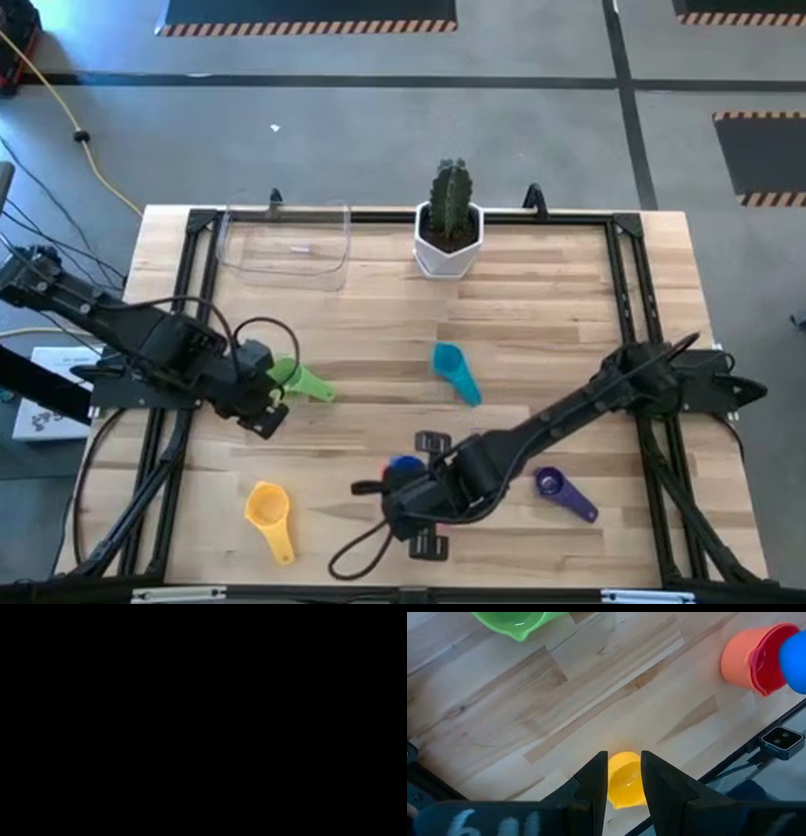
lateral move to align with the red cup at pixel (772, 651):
Right 18.9 cm
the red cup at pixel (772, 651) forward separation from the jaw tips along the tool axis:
16.3 cm
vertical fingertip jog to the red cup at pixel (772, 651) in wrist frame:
Up 5.7 cm
